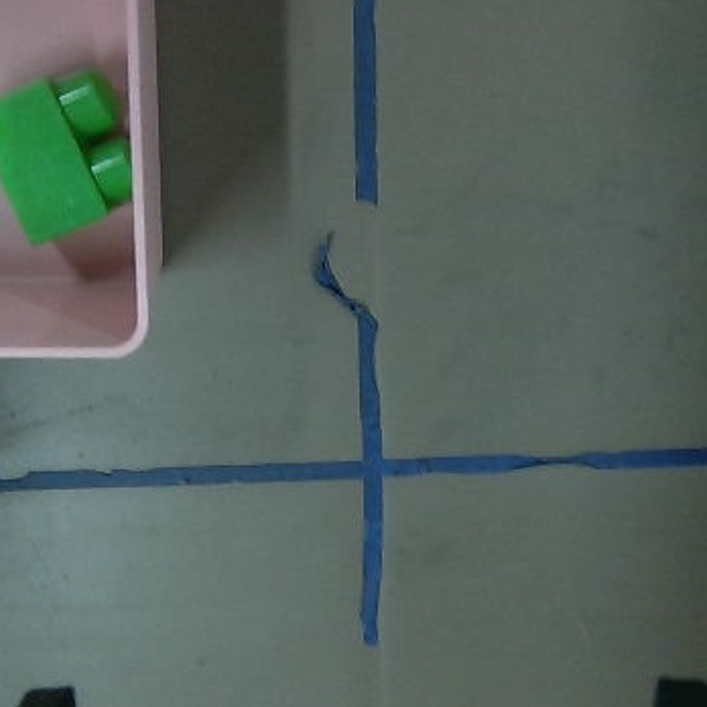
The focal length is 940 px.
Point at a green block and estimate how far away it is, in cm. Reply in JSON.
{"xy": [63, 175], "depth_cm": 40.4}
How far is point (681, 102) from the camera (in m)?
0.427
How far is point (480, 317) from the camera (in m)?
0.456
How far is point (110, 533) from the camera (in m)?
0.489
